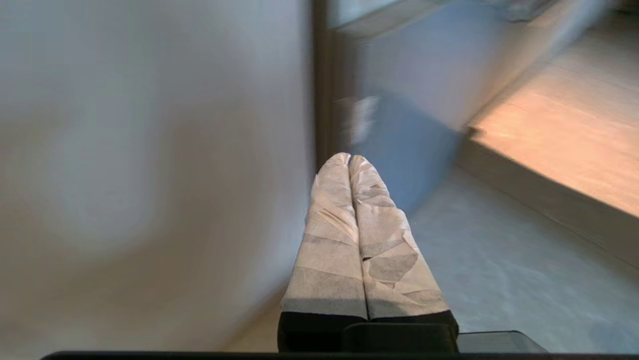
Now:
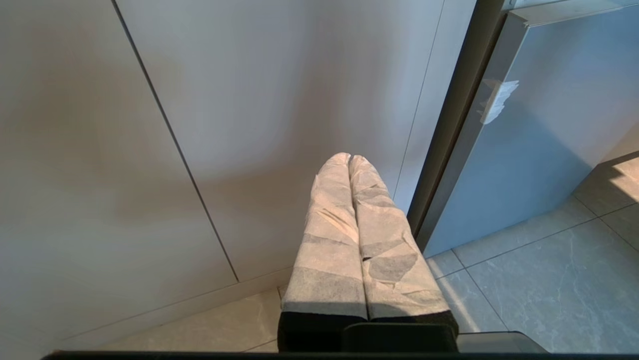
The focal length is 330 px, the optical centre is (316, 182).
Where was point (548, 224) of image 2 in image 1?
[441, 196]
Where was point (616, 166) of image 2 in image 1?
[470, 124]
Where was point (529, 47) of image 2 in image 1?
[374, 62]
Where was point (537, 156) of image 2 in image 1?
[415, 149]
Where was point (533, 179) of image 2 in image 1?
[417, 167]
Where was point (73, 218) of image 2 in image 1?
out of view
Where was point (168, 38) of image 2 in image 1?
out of view
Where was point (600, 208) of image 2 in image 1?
[475, 166]
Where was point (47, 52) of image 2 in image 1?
out of view
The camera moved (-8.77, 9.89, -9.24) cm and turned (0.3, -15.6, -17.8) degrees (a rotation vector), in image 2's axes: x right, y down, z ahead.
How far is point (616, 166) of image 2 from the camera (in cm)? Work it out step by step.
In image 1: (470, 124)
Lens distortion: small
Corrected for the turn = (470, 124) rotated by (-0.3, 15.6, 17.8) degrees = (611, 190)
Parallax in y = 190 − 166 = 24 px
Pixels from centre = 190 − 182 = 8 px
Depth = (focal length × move down − pixels from centre × move ahead) ÷ parallax = (330 × 9.89 − 8 × (-9.24)) ÷ 24 = (3263.7 − (-73.92)) ÷ 24 = 3337.62 ÷ 24 = 139.1 cm
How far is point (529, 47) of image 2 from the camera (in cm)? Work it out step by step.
In image 1: (374, 62)
Lens distortion: small
Corrected for the turn = (374, 62) rotated by (-0.3, 15.6, 17.8) degrees = (511, 92)
Parallax in y = 92 − 47 = 45 px
Pixels from centre = 92 − 182 = -90 px
Depth = (focal length × move down − pixels from centre × move ahead) ÷ parallax = (330 × 9.89 − (-90) × (-9.24)) ÷ 45 = (3263.7 − 831.6) ÷ 45 = 2432.1 ÷ 45 = 54.0 cm
